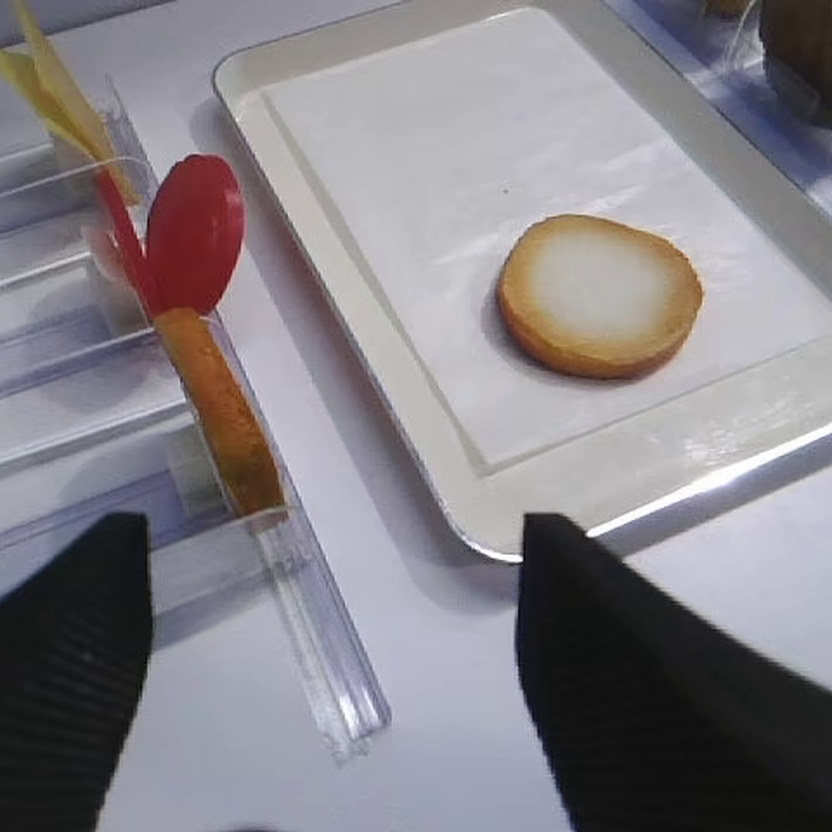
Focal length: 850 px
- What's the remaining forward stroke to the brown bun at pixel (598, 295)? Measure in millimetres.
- 307 millimeters along the approach axis.
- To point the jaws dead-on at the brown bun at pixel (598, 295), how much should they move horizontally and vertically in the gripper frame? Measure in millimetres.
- It's 135 millimeters to the right and 48 millimeters down.
